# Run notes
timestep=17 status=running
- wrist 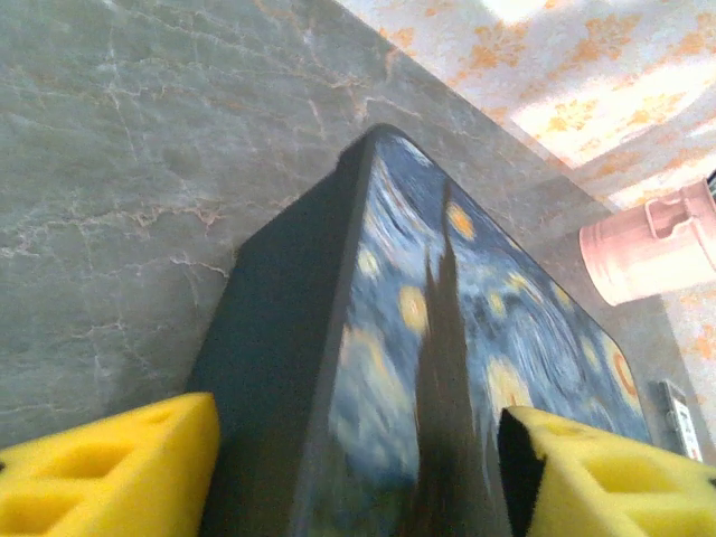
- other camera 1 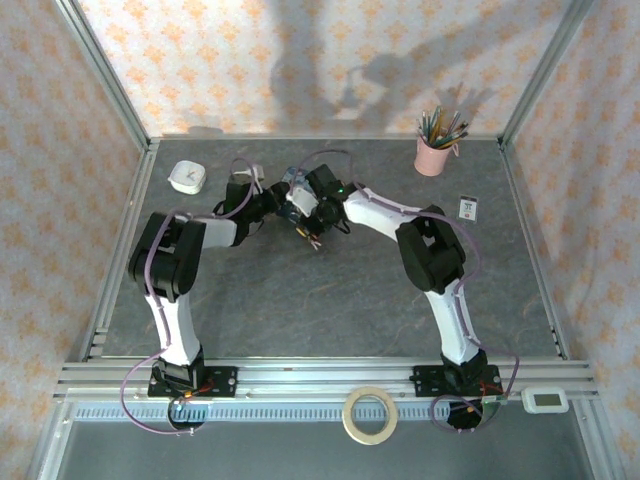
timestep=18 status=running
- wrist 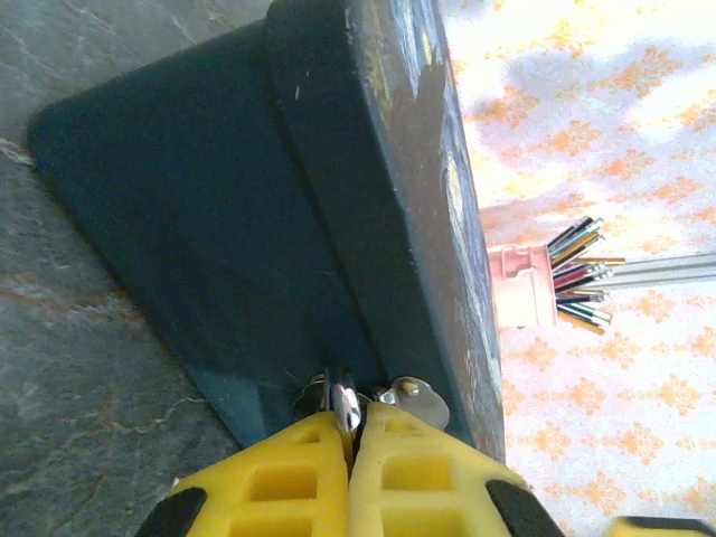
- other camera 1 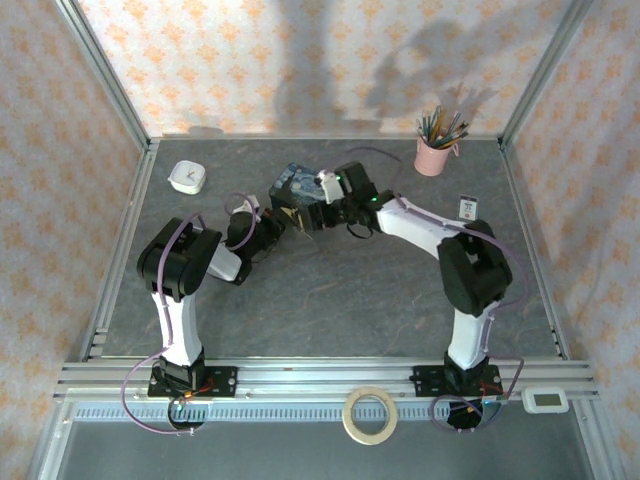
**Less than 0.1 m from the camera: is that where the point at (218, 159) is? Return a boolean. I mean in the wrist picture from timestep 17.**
false

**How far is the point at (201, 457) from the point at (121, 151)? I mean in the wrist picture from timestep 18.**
0.09 m

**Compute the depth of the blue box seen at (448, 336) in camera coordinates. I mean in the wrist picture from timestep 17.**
0.11 m

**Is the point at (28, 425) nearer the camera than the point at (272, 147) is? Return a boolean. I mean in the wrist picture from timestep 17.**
true

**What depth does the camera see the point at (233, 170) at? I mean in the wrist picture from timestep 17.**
0.18 m

